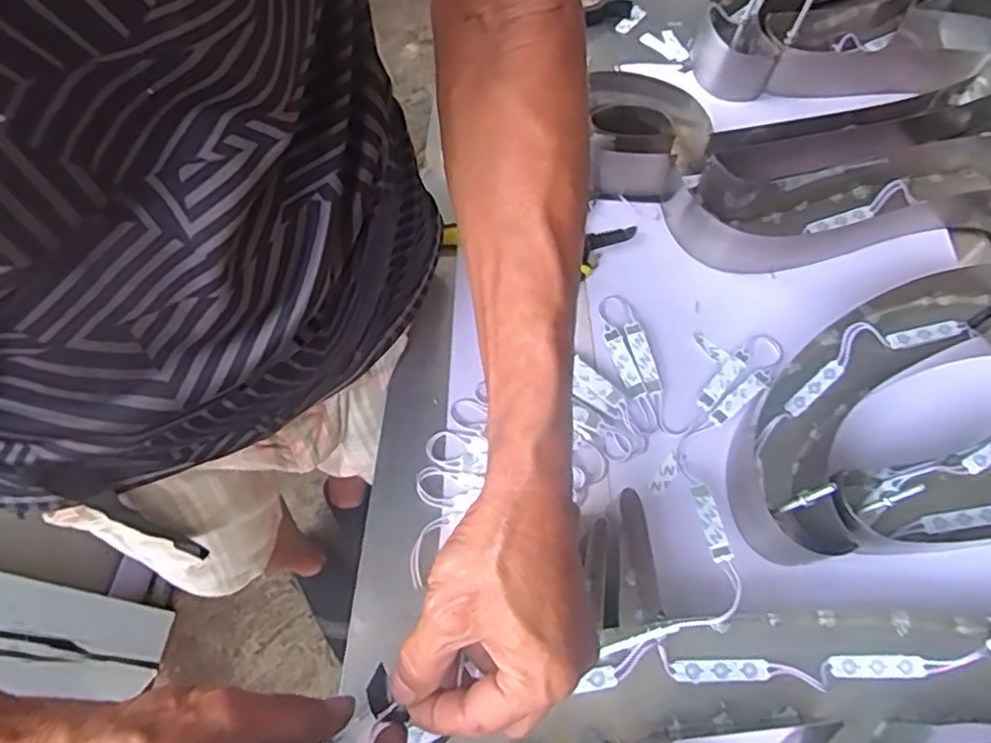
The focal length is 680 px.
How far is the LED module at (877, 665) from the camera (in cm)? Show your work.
Endpoints: (826, 663), (927, 663)
Physical size ≈ 6.3 cm
Apparent size = 927 - 826 = 101 px
Distance = focal length × physical size / apparent size = 680 × 6.3 / 101 = 42.4 cm
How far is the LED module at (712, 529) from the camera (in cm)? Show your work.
Endpoints: (699, 484), (724, 561)
Physical size ≈ 5.2 cm
Apparent size = √((724 - 699)² + (561 - 484)²) = 81 px
Distance = focal length × physical size / apparent size = 680 × 5.2 / 81 = 43.7 cm
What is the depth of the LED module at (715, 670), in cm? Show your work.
Endpoints: (670, 671), (769, 671)
Physical size ≈ 6.1 cm
Apparent size = 769 - 670 = 99 px
Distance = focal length × physical size / apparent size = 680 × 6.1 / 99 = 41.9 cm
